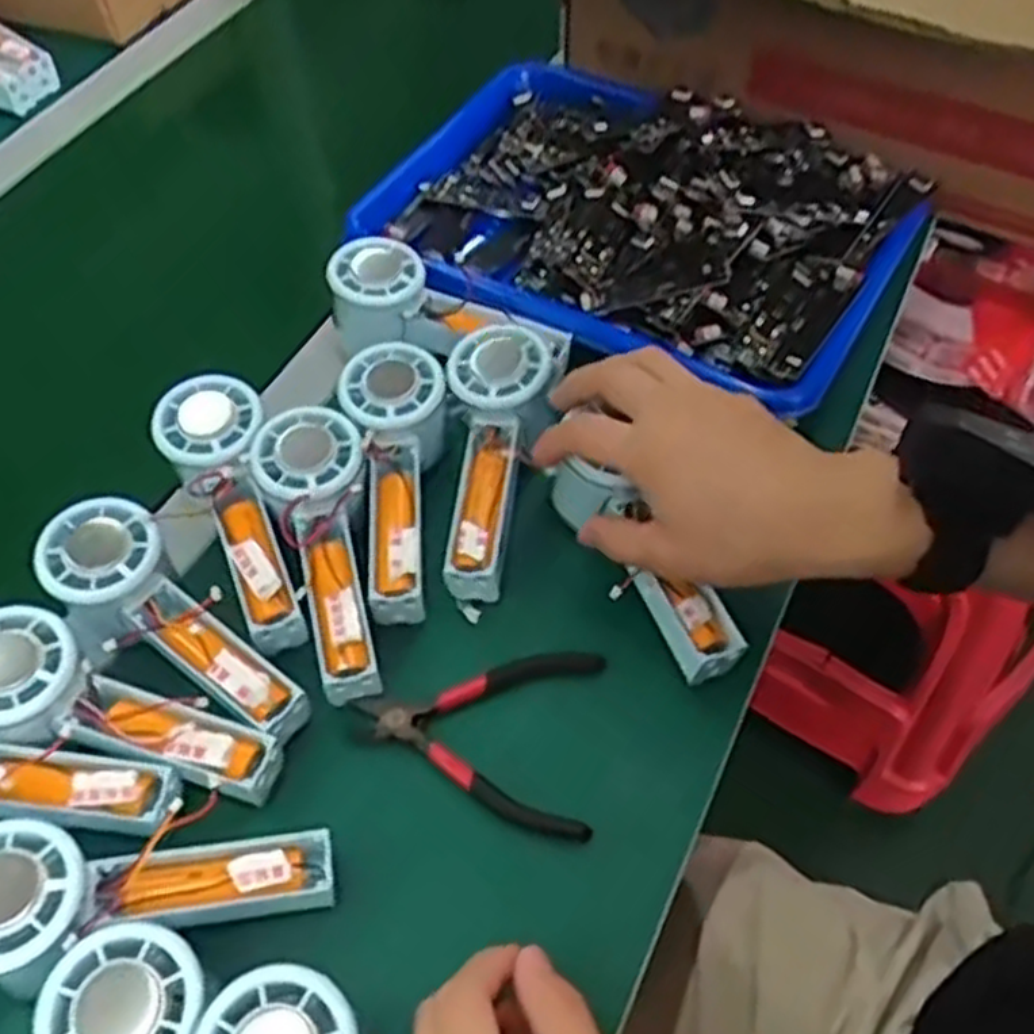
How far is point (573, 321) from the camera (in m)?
0.62
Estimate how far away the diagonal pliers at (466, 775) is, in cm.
46.0
